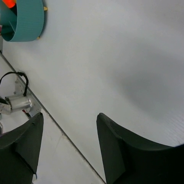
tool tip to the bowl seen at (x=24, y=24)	331 mm
